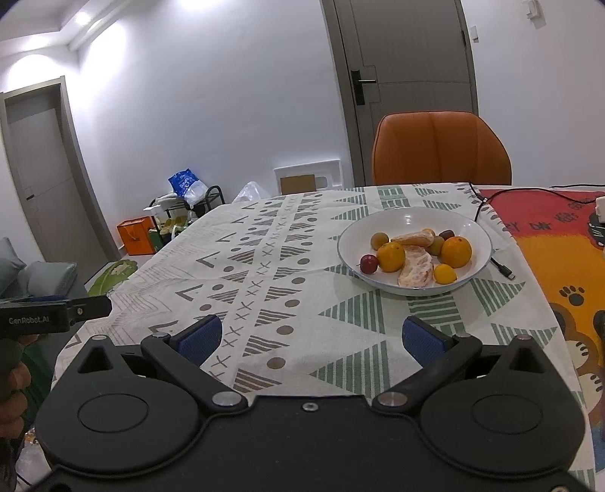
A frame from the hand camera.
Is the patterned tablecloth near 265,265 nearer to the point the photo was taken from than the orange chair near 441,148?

Yes

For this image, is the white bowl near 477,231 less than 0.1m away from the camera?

No

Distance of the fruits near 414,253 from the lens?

Estimated at 0.35m.

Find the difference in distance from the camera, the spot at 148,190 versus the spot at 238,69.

About 0.60m further away.

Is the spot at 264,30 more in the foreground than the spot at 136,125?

Yes

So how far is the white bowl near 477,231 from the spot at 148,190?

About 2.54m, straight-line.

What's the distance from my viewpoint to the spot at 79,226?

The depth is 2.05m.

